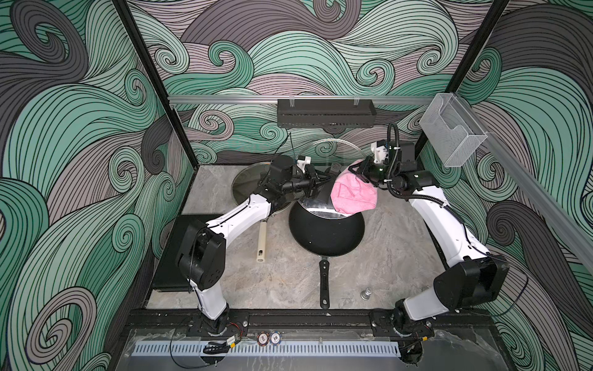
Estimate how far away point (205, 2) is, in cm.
74.2
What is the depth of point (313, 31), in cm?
78.9
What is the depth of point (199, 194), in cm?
111.5
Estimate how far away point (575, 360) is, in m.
0.541
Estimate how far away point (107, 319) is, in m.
0.683
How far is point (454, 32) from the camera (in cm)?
79.2
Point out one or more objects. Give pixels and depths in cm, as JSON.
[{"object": "round button pair", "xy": [263, 338], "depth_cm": 72.1}, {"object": "white slotted cable duct", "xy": [140, 349], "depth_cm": 70.9}]
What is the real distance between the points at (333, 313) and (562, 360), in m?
0.579
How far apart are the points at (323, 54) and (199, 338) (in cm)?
107.7
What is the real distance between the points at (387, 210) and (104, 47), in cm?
120.6
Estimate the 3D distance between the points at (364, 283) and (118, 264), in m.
0.849
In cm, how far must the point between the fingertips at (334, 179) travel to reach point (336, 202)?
8.3
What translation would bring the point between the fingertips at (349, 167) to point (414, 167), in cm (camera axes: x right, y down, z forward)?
12.5, 1.2, -19.3
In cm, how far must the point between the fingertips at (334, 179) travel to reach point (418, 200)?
27.7
